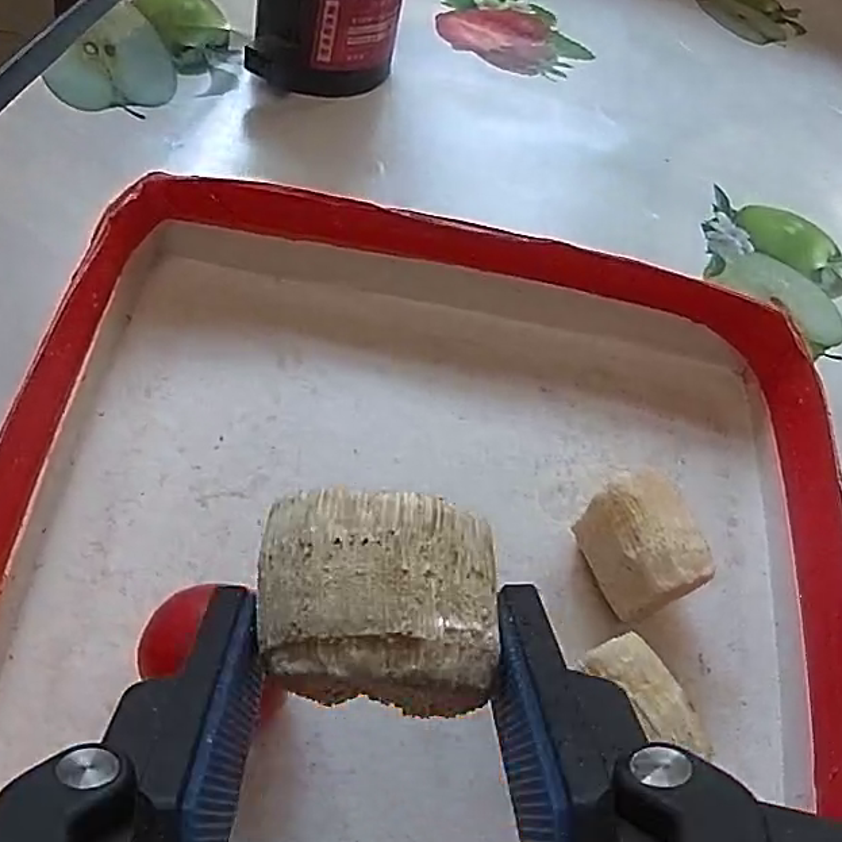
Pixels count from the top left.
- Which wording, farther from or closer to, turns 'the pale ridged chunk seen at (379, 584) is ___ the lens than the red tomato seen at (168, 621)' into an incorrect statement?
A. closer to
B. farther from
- B.
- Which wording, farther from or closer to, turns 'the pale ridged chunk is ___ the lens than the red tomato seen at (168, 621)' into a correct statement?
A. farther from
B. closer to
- B.
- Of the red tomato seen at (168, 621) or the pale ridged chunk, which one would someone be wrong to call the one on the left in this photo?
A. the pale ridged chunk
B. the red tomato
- A.
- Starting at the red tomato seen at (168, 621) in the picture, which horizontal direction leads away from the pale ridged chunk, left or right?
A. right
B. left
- B.
